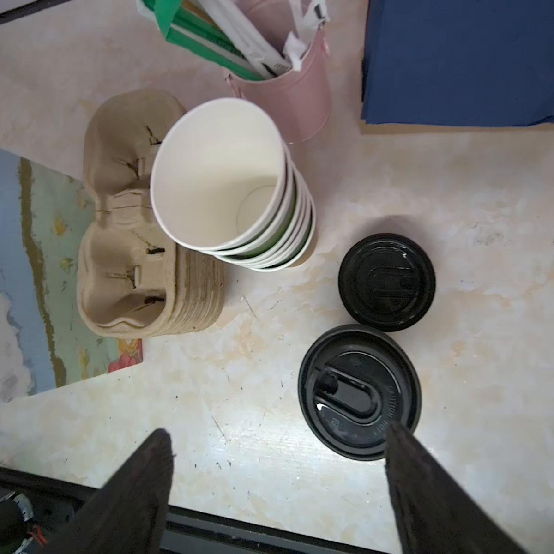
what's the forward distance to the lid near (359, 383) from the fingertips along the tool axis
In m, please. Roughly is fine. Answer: About 0.10 meters.
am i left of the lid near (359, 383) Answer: Yes.
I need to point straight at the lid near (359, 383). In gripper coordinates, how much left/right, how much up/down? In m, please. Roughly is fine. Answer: 0.06 meters right, 0.08 meters down.
